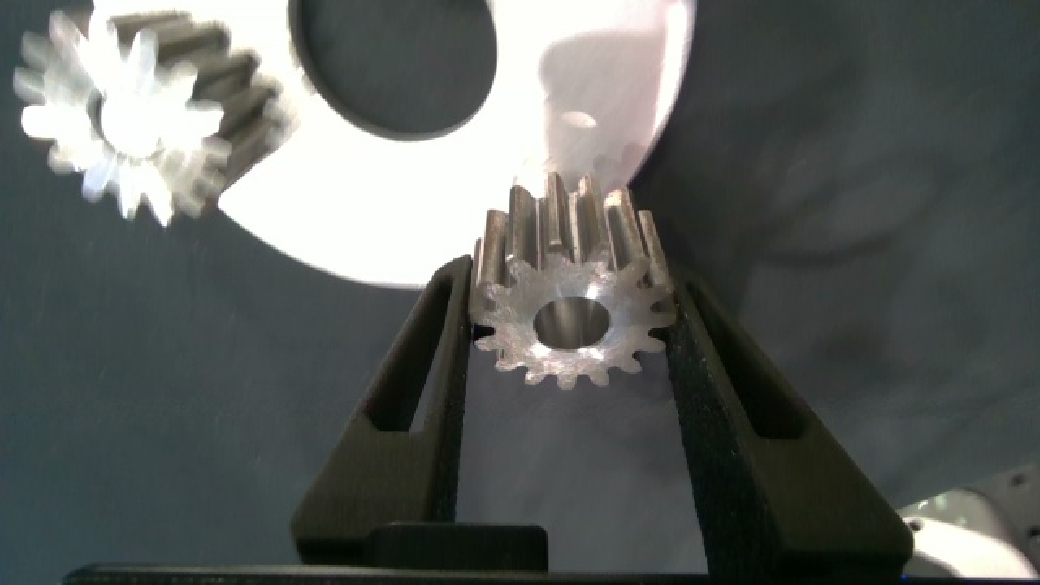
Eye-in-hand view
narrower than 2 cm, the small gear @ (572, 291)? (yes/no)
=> No
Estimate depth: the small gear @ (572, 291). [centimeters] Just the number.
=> 10.0
